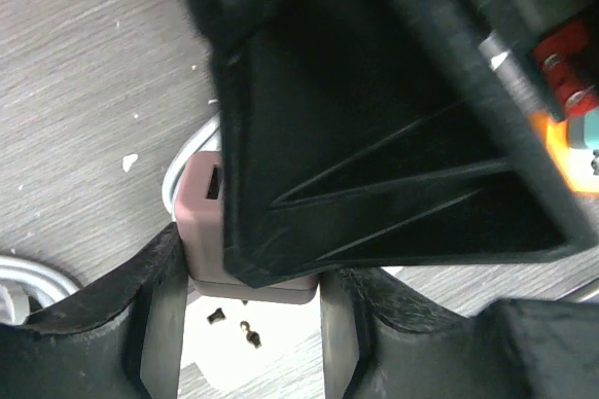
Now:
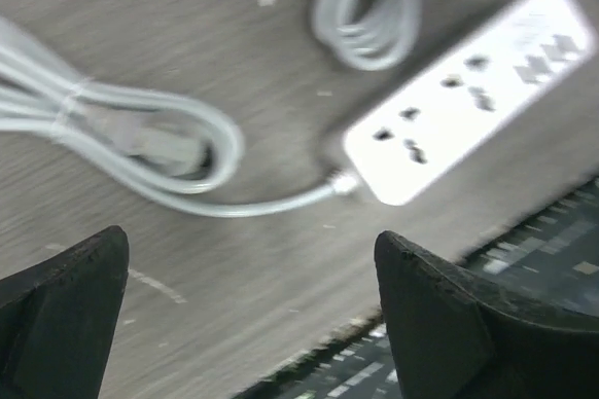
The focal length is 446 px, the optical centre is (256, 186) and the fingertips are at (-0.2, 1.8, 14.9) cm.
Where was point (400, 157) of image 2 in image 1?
[236, 339]
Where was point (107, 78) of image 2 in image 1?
out of view
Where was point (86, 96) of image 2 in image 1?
out of view
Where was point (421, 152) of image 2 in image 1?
[255, 335]
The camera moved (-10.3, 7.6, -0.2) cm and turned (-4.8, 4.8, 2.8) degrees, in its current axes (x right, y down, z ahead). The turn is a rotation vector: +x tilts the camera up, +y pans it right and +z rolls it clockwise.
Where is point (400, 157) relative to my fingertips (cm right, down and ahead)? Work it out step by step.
Same point in image 1: (236, 339)
Lens distortion: small
With the camera's turn undone = (236, 339) rotated by (4.8, -4.8, -2.8) degrees = (206, 301)
Parallax in x = 206 - 400 = -194 px
Pixels from centre = 206 - 256 = -50 px
Depth = (focal length * move right - pixels from centre * move ahead) / parallax = (446 * (-10.3) - (-50) * (-0.2)) / (-194) = (-4593.8 - 10) / (-194) = -4603.8 / (-194) = 23.7 cm
Right of the camera = (x - centre x) * depth / focal length = (400 - 256) * 23.7 / 446 = 7.7 cm
Down from the camera = (y - centre y) * depth / focal length = (157 - 186) * 23.7 / 446 = -1.5 cm
Offset = (right, down, depth) - fingertips = (7.7, -1.5, 23.7) - (-0.2, 1.8, 14.9) = (7.9, -3.3, 8.8) cm
Is that point where the fingertips would close? no
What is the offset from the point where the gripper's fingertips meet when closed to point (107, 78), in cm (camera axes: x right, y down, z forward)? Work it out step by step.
Same point in image 1: out of view, so can't triangulate
Depth by eye: about 23.9 cm
Right of the camera = (x - centre x) * depth / focal length = (107 - 256) * 23.9 / 446 = -8.0 cm
Down from the camera = (y - centre y) * depth / focal length = (78 - 186) * 23.9 / 446 = -5.8 cm
Offset = (right, down, depth) - fingertips = (-8.0, -5.8, 23.9) - (-0.2, 1.8, 14.9) = (-7.8, -7.6, 9.0) cm
Is that point where the fingertips would close? no
